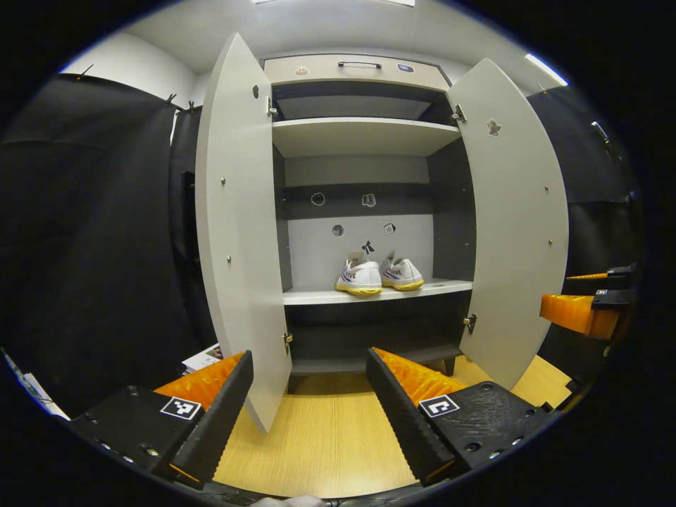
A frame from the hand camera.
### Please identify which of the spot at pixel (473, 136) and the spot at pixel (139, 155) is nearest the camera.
The spot at pixel (473, 136)

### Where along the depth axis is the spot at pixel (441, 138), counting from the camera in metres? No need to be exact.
About 0.49 m

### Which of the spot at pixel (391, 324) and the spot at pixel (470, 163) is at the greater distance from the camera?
The spot at pixel (391, 324)

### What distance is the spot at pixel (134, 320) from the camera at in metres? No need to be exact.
About 0.53 m

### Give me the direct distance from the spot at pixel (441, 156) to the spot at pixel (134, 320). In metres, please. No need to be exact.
About 1.23 m

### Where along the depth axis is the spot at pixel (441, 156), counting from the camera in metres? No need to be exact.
About 0.58 m

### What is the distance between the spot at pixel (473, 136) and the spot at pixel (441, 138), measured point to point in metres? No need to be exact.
About 0.11 m

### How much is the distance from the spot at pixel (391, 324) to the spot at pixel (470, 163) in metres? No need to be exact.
About 0.57 m

